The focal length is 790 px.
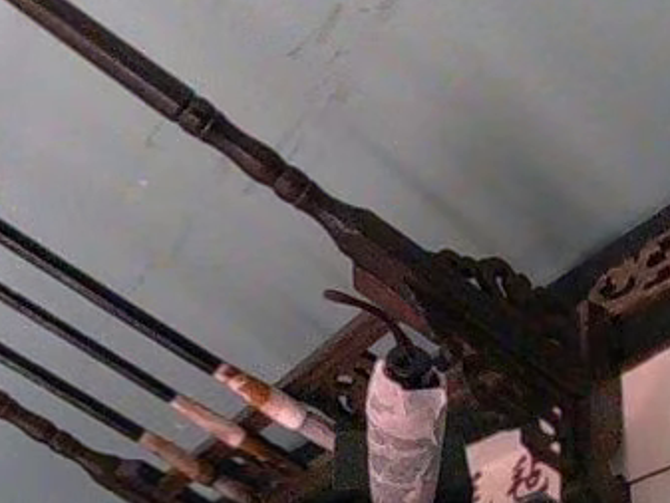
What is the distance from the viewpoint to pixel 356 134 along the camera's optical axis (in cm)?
39.6

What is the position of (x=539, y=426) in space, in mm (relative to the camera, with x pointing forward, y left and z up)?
(284, -74, -63)

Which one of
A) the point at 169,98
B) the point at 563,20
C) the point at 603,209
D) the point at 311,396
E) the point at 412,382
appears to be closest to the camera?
the point at 412,382

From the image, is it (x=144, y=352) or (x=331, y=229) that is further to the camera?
(x=144, y=352)

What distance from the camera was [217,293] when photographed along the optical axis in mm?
521

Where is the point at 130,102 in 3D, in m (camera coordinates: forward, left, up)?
(0.423, 0.110, 0.081)

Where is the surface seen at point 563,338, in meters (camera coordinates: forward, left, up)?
(0.320, -0.094, -0.036)

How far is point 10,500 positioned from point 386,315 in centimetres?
71.6

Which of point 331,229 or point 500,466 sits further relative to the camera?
point 500,466

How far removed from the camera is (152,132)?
434 mm

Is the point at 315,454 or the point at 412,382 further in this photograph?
the point at 315,454

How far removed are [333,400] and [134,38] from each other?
203mm

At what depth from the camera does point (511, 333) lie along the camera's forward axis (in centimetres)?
30.0

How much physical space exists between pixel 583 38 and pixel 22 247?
0.815 feet

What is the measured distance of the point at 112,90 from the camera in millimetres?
420

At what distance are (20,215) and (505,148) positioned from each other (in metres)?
0.32

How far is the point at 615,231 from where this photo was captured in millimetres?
395

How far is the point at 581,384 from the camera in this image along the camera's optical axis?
0.31 m

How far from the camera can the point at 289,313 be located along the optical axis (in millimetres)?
514

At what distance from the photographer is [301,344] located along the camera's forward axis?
535mm

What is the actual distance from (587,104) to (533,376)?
0.431 ft

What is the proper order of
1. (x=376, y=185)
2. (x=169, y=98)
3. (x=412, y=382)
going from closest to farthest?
(x=412, y=382) → (x=169, y=98) → (x=376, y=185)

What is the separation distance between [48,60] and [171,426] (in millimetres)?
322
